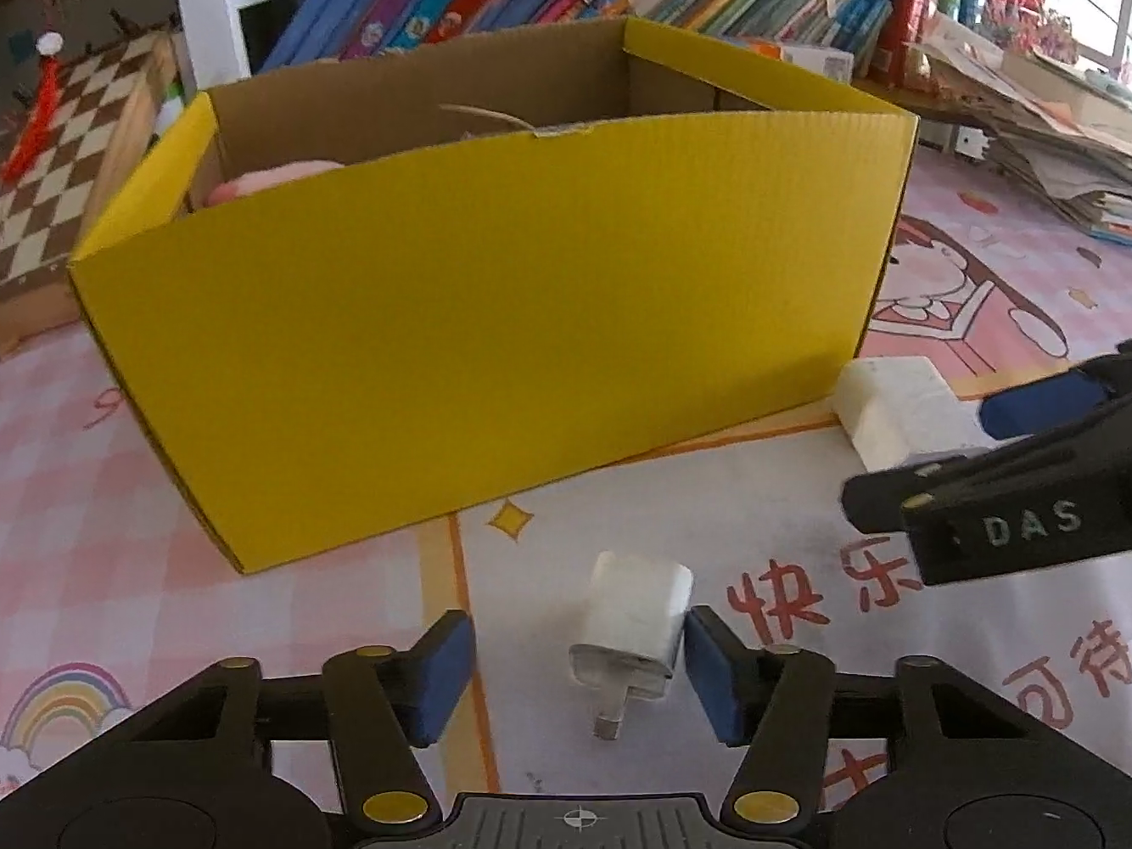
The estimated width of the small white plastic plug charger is 2.4 centimetres.
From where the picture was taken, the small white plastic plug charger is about 14.4 centimetres away.
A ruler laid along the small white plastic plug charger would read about 4.7 centimetres.
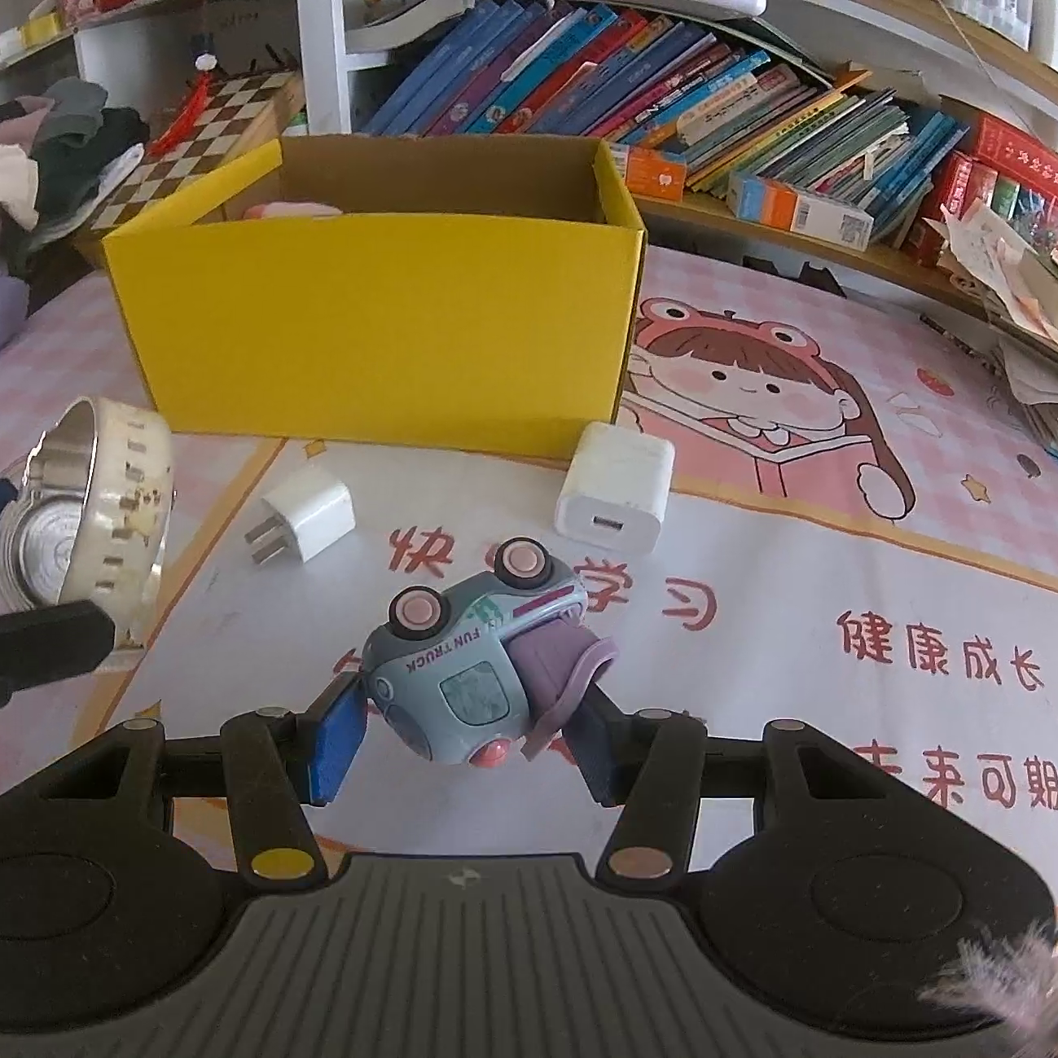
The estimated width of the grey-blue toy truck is 5.1 centimetres.
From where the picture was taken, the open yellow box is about 24.2 centimetres away.
